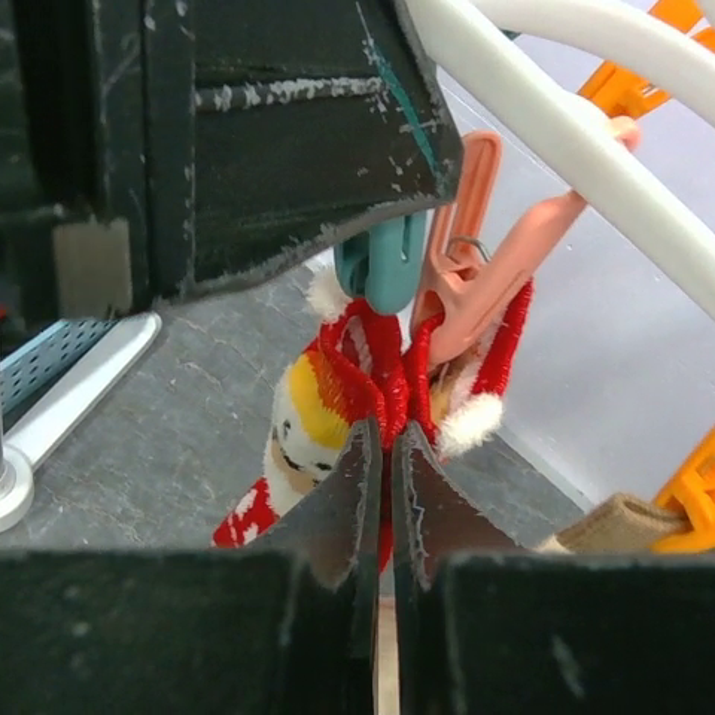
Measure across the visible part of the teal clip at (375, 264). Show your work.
Actual span ≈ 1.8 cm
Opposite edges: (335, 264), (420, 264)
Span in pixels = 420 − 335 = 85 px
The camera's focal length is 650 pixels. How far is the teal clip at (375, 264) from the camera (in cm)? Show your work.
Distance from the camera = focal length × actual span ÷ span in pixels = 650 × 1.8 ÷ 85 = 13.8 cm
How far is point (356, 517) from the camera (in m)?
0.088
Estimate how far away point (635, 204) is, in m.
0.115
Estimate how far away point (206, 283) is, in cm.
7.2
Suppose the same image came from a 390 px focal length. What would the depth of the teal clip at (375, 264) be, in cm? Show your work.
Distance from the camera = focal length × actual span ÷ span in pixels = 390 × 1.8 ÷ 85 = 8.3 cm
